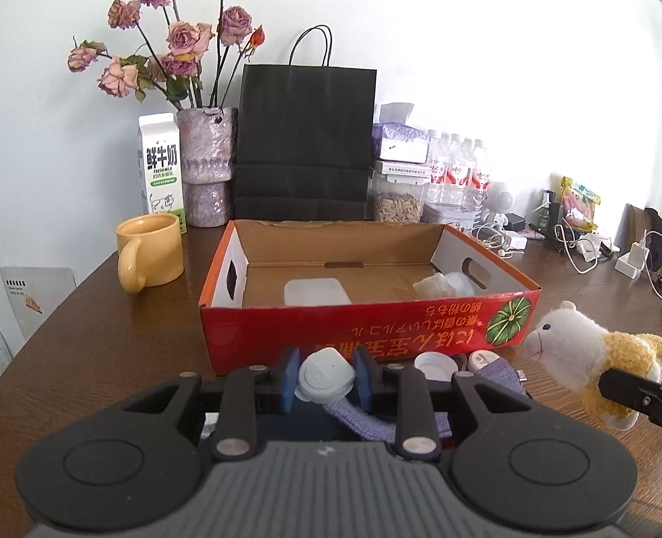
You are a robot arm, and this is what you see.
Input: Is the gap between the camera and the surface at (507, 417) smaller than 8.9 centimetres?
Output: Yes
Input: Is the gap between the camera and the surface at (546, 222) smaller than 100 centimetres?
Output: Yes
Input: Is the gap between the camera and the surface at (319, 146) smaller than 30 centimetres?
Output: No
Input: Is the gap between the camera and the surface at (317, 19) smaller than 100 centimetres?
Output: Yes
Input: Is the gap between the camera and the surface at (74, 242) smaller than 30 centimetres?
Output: No
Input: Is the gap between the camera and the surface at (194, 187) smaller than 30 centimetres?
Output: No
